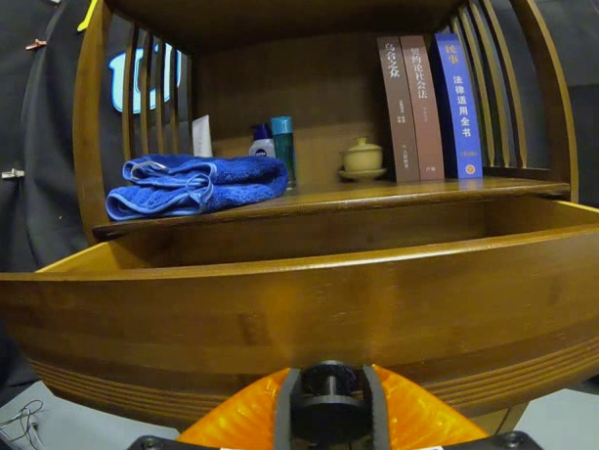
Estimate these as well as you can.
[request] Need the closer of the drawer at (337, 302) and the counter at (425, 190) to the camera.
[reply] The drawer, by the look of it.
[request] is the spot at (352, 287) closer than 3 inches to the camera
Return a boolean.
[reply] false
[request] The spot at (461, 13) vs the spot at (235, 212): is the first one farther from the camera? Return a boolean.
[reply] true
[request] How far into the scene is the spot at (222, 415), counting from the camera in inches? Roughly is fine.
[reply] Roughly 4 inches.
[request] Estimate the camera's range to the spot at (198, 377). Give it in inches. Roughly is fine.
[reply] I'd say 6 inches.
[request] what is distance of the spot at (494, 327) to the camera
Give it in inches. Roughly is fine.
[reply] 5 inches from the camera.
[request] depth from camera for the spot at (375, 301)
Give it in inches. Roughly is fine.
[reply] It's 5 inches away.
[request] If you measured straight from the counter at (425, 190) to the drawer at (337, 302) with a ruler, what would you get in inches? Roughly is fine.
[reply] Around 8 inches.
